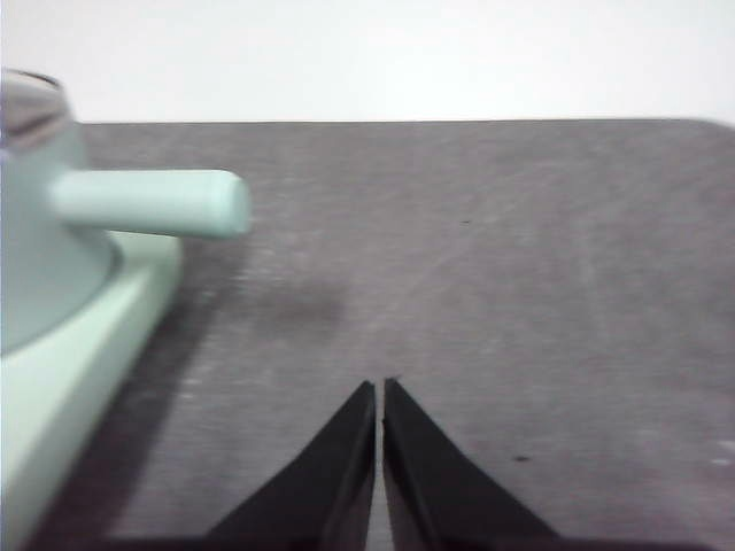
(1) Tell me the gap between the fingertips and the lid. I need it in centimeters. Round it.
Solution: 21
